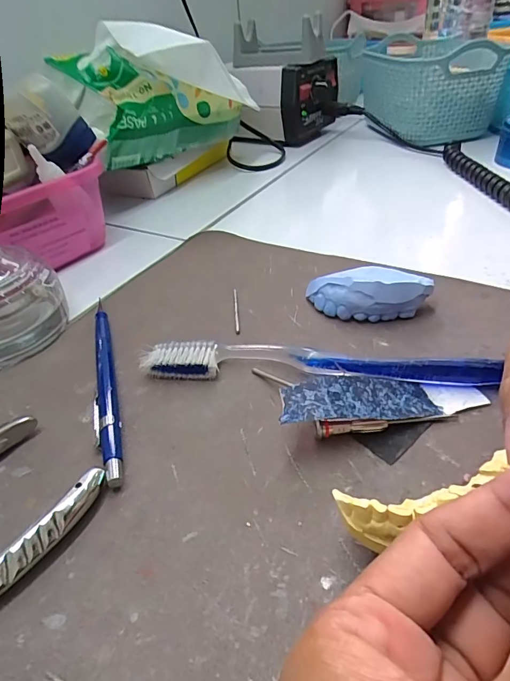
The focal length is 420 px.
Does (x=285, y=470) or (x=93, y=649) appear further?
(x=285, y=470)

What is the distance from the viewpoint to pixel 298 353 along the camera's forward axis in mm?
209

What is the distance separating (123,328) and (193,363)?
0.07 m

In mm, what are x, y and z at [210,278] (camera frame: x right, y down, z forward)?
(-30, -41, 284)

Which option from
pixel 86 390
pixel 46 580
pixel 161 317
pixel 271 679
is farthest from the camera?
pixel 161 317

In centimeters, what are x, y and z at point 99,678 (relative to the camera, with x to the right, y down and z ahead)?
(-4.5, 9.6, 12.1)

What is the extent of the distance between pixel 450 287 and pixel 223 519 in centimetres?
18.9

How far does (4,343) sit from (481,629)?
0.25 meters

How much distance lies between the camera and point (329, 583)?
134 mm

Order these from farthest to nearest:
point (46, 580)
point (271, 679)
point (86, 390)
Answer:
point (86, 390)
point (46, 580)
point (271, 679)

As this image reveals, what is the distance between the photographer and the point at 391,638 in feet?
0.30

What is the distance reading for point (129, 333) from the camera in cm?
24.6

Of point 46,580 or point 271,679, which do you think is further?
point 46,580

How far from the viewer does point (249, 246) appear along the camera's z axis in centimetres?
31.5

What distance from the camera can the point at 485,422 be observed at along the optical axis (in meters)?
0.18

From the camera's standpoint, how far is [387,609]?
96mm

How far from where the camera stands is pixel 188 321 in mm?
248

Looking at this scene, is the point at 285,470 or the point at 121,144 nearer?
the point at 285,470

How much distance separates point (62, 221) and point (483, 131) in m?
0.45

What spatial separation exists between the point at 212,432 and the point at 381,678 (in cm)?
11.7

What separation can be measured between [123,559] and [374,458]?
0.10m

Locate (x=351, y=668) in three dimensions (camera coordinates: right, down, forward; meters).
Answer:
(0.019, 0.063, 0.082)

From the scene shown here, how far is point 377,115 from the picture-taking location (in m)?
0.50
